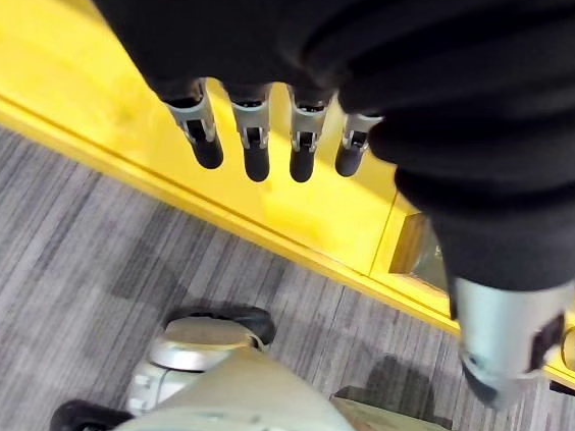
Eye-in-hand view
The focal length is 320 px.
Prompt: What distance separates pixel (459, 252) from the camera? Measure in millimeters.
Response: 69

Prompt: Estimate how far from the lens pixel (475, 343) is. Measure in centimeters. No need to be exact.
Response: 8

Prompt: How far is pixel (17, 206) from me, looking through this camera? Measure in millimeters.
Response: 520

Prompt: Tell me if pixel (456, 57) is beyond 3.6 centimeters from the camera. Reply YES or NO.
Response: YES

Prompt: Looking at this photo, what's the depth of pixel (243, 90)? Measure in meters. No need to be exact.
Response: 0.13

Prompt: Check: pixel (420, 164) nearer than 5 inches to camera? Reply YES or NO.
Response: YES

